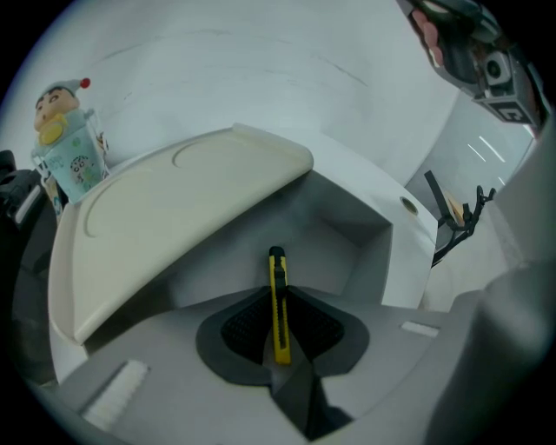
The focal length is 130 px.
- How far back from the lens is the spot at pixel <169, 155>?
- 11.2 cm.
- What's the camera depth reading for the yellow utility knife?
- 9.8 cm.
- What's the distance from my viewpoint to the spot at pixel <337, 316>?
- 5.8 cm.
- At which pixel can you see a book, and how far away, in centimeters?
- Not in frame.
